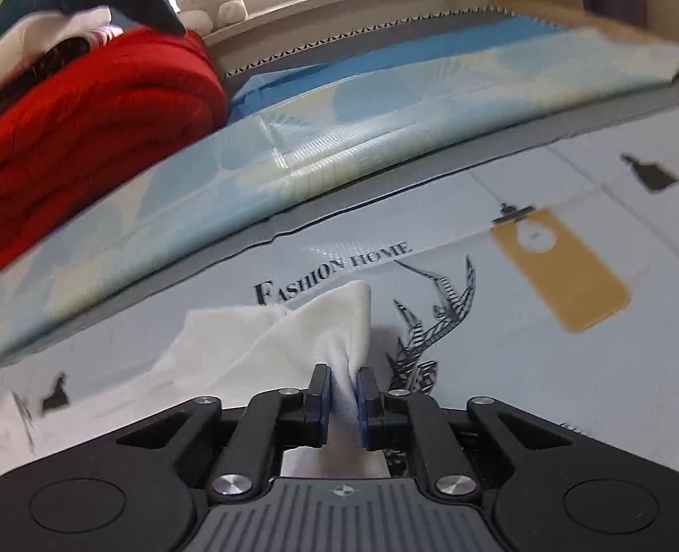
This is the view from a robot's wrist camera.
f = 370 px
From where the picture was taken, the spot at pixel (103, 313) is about 35.0 cm away.
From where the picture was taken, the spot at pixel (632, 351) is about 17.4 cm away.
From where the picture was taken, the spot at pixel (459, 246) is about 27.4 cm away.
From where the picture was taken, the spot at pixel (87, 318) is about 35.5 cm away.
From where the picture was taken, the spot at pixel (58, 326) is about 36.4 cm away.
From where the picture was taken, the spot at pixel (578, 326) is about 20.0 cm away.
